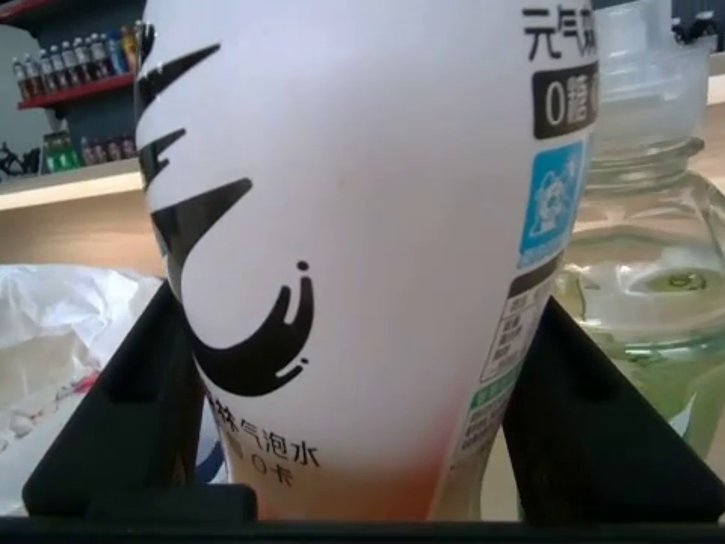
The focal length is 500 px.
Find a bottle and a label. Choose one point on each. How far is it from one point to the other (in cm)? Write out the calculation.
Bottle: pixel (97, 44), depth ≈ 209.1 cm
Label: pixel (558, 163), depth ≈ 6.3 cm
Gap in the image plane ≈ 133.0 cm
Depth gap = 209.1 - 6.3 = 202.8 cm
Straight-line distance = √(gap in the image plane² + depth gap²) = √(133.0² + 202.8²) = 242.5 cm
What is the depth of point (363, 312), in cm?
6.6
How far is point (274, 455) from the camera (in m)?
0.083
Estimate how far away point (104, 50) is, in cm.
208.9
